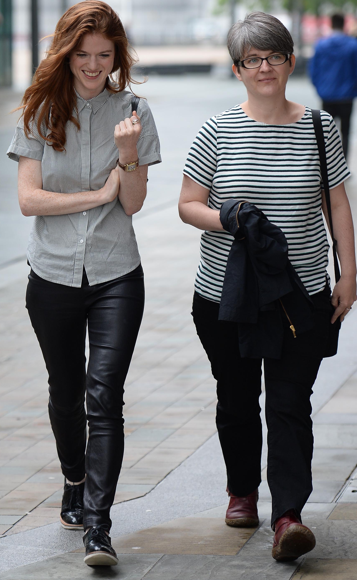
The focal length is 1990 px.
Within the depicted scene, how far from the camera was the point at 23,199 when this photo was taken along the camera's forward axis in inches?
273

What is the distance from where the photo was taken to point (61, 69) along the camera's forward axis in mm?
6790

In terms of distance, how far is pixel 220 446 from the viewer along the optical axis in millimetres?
9288

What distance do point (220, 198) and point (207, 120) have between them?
12.7 inches

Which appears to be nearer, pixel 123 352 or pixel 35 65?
pixel 123 352

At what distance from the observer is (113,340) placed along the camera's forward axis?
22.5 feet

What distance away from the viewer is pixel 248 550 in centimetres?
689

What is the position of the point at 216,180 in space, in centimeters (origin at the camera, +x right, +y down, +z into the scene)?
(13, -38, 685)

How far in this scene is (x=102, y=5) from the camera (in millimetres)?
6704

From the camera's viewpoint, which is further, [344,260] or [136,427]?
[136,427]

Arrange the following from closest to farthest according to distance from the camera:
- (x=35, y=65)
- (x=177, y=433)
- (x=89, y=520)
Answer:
(x=89, y=520)
(x=177, y=433)
(x=35, y=65)

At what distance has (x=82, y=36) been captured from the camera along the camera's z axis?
666 centimetres

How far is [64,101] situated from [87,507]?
1396 mm

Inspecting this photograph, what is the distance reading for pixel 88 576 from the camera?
648 centimetres

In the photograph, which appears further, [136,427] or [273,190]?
[136,427]

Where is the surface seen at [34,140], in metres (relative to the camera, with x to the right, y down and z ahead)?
(-0.50, -0.52, 6.89)

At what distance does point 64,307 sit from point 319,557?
1244 mm

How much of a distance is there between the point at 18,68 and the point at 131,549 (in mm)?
69119

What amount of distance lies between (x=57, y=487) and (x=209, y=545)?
1671mm

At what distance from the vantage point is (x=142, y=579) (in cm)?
631

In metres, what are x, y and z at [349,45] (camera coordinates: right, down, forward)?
(2.16, -3.09, 25.18)

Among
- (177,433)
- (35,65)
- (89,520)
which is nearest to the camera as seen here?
(89,520)

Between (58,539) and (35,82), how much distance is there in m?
1.78
